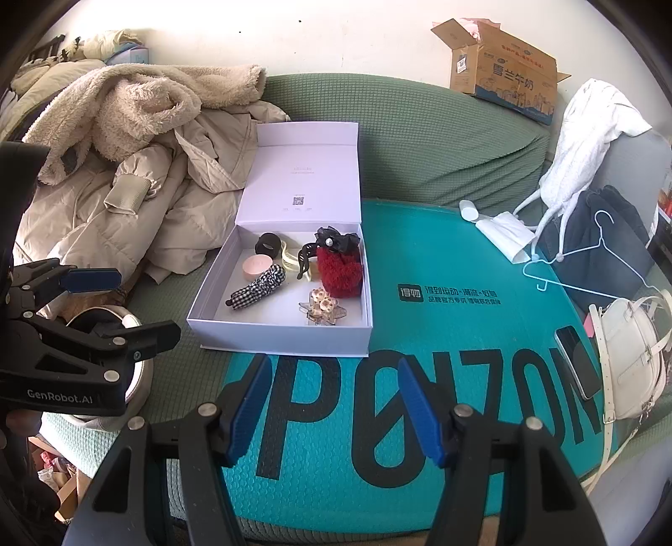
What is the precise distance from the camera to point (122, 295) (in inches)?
13.95

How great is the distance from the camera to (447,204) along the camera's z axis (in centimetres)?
67.0

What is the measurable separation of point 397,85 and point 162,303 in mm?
676

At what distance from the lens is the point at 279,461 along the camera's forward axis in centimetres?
22.2

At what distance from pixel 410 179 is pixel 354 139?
8.08 inches

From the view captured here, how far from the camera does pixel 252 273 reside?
38.6 centimetres

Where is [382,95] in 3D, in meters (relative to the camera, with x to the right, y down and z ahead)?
(0.115, -0.457, 0.469)

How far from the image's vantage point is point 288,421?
0.26 meters

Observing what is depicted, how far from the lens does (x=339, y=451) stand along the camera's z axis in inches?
9.20

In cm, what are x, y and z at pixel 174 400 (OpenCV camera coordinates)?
(-20.2, 14.1, 26.0)

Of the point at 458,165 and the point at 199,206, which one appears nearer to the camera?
the point at 199,206

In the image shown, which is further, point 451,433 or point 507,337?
point 507,337

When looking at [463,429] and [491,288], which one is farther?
[491,288]

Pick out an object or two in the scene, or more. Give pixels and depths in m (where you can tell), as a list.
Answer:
- whole cardboard carton [500, 74]
- lavender box [277, 340]: 0.293 m
- green sofa [420, 139]: 0.540 m
- teal mailer [441, 336]: 0.338 m

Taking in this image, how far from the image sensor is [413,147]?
557mm

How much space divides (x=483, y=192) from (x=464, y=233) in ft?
0.77

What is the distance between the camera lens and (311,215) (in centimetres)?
43.3

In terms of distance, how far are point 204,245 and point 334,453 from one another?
402 mm
